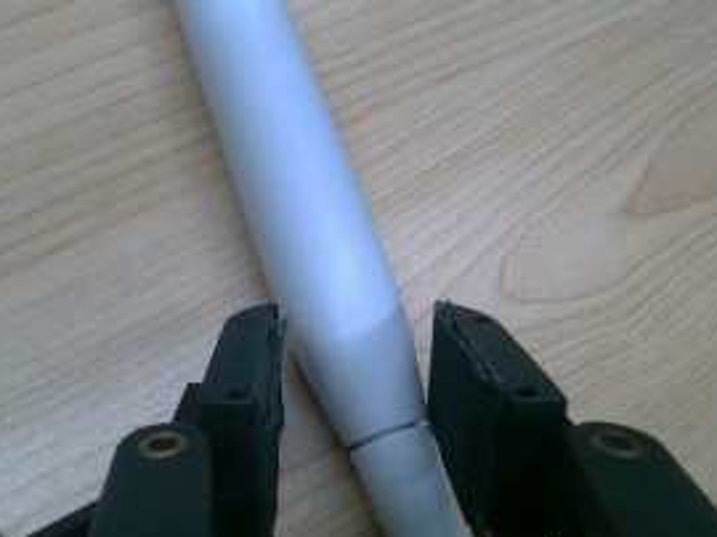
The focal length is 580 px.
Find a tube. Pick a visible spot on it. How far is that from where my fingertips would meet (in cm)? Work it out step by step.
Where the fingertips would meet: pixel (346, 357), depth ≈ 11.4 cm
Tube: pixel (306, 216), depth ≈ 9.9 cm
Forward = object depth - fingertip depth = 9.9 - 11.4 = -1.5 cm
Right of the fingertips ≈ -0.8 cm
Down from the fingertips ≈ -2.5 cm
Distance = √(forward² + right² + down²) = √((-1.5)² + (-0.8)² + (-2.5)²) = 3.0 cm
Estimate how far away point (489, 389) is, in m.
0.07
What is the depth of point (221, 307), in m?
0.13
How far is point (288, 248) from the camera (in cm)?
9.9
